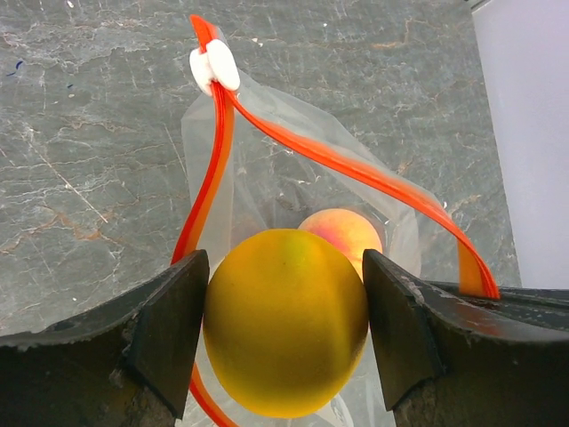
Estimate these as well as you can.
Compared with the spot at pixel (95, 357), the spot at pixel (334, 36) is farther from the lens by 359 mm.
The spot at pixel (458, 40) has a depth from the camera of 591 mm.
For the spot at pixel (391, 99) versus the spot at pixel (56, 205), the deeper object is the spot at pixel (391, 99).
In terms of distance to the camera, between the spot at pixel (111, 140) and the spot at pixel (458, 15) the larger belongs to the spot at pixel (458, 15).
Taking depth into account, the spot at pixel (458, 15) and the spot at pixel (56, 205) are 682 mm apart.
